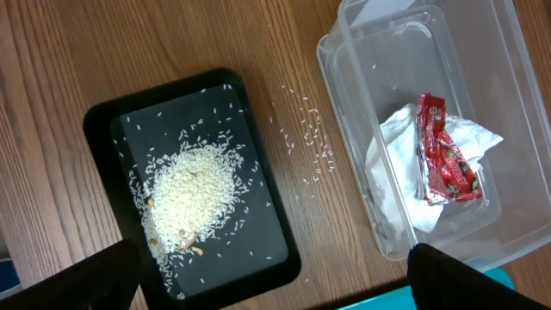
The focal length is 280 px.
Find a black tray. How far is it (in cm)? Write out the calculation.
Position in the image: (239, 275)
Opposite edges: (117, 220), (270, 169)
Size in the image = √((270 - 117)² + (220 - 169)²) = 161 px
Physical size ≈ 19.3 cm
Distance = focal length · physical size / size in the image = 280 · 19.3 / 161 = 33.6 cm
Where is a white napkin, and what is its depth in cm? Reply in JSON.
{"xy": [473, 138], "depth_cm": 34.4}
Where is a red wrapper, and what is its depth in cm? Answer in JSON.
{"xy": [448, 182], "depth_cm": 33.2}
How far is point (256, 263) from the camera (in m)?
0.371
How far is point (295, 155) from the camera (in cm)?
37.5
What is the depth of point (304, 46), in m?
0.373
